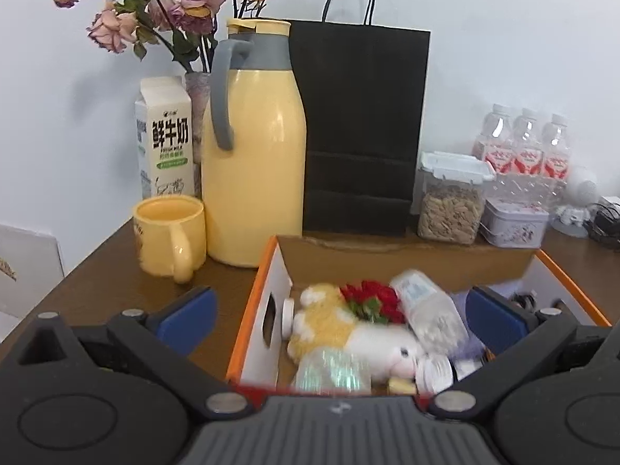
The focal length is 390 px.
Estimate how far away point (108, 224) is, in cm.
78.2
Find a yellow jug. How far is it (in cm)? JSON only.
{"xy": [253, 120], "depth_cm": 44.7}
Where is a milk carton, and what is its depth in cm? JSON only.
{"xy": [162, 108], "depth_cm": 51.9}
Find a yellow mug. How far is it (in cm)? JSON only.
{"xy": [168, 224], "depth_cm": 43.1}
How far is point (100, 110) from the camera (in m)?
0.701
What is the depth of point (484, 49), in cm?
65.5
